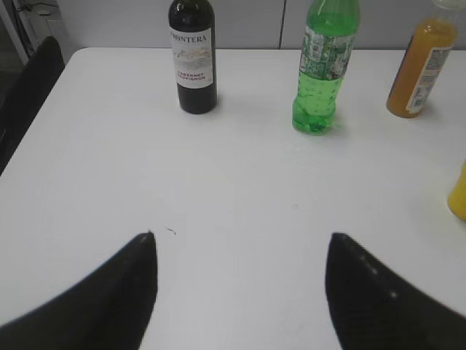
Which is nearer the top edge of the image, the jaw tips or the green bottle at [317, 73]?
The green bottle at [317, 73] is nearer the top of the image than the jaw tips.
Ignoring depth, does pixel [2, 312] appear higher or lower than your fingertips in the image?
Pixel [2, 312] is lower in the image.
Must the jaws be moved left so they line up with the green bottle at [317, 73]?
no
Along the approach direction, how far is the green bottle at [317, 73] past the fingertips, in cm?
35.7 centimetres ahead.
